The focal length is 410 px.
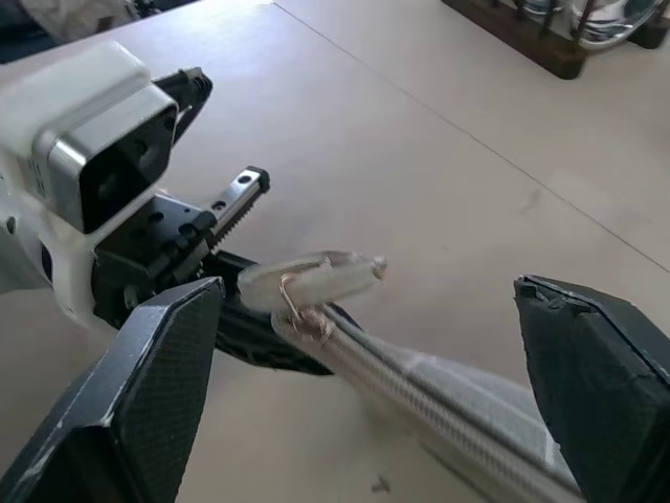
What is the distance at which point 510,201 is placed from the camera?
0.943 ft

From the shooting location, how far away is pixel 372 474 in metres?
0.187

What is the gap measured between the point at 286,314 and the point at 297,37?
0.415 m

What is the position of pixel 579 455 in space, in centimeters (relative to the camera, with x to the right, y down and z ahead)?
(4.5, 3.6, 7.3)

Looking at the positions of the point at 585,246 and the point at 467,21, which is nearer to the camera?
the point at 585,246

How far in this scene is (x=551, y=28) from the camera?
38.8 centimetres

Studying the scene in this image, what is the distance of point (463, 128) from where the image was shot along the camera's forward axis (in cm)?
34.0

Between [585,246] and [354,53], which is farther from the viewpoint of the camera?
[354,53]

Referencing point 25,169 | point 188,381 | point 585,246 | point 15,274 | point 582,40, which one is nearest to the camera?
point 188,381

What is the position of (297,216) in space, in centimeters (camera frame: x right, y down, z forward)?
(-2.1, -2.5, 28.4)

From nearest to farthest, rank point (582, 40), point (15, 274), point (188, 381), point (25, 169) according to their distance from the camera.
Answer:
point (188, 381) < point (25, 169) < point (15, 274) < point (582, 40)

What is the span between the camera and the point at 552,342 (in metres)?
0.082

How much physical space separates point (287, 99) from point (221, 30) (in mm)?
177

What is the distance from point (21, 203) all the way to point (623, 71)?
18.67 inches

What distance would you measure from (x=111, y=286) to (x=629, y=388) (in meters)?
0.160

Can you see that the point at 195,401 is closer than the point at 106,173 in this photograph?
Yes

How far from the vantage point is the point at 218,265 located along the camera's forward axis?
0.582ft

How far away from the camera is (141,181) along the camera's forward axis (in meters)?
0.145

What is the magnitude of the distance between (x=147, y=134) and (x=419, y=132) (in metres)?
0.256

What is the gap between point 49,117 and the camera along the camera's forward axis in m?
0.114

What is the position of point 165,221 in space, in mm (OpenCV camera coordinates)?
(-66, -12, 166)

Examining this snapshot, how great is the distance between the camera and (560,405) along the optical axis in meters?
0.078
